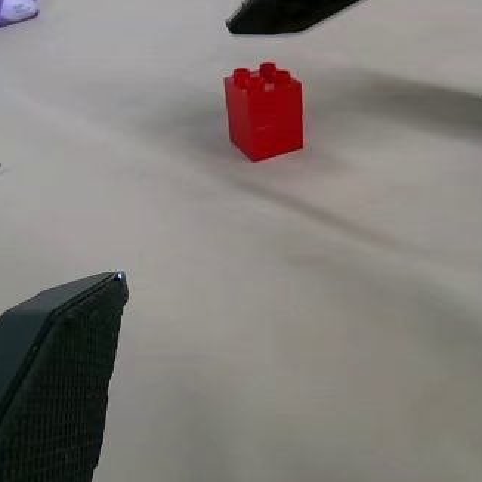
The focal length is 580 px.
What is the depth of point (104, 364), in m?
0.091
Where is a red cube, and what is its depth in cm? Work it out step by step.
Position in the image: (263, 111)
Edge pixels: (260, 64), (271, 157)
Size in pixels = sqrt((271 - 260)^2 + (157 - 64)^2) = 94 px
Physical size: about 4.7 cm
Distance from the camera = focal length * physical size / size in pixels = 580 * 4.7 / 94 = 29.0 cm
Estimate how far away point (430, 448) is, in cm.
15.5
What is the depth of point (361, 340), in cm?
19.2
